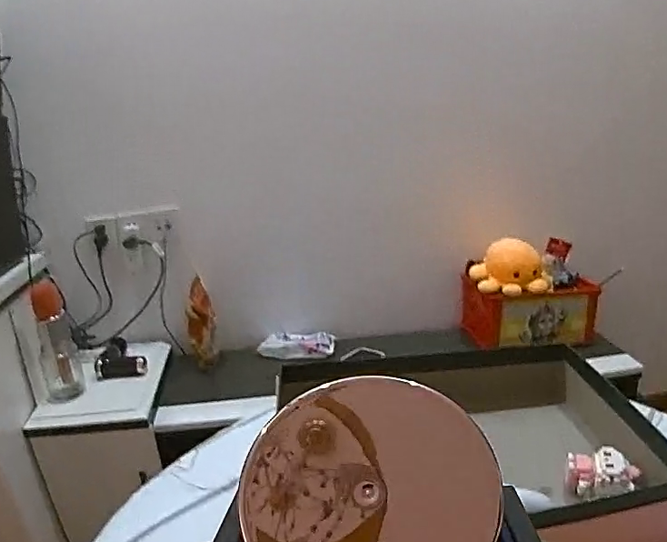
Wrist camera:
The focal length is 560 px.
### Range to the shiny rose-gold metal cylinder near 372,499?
0.085 metres

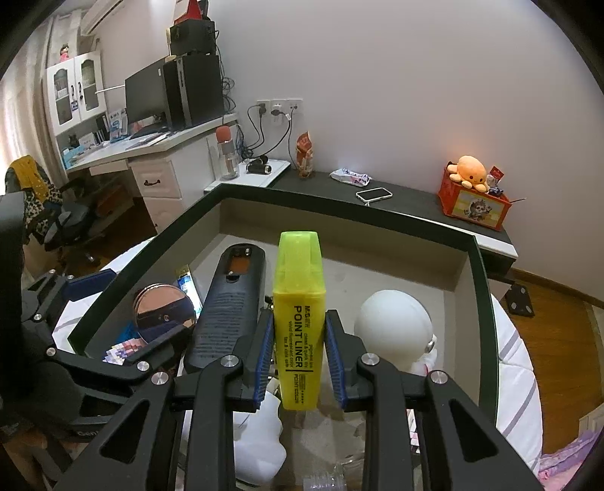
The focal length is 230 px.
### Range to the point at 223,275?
0.188 metres

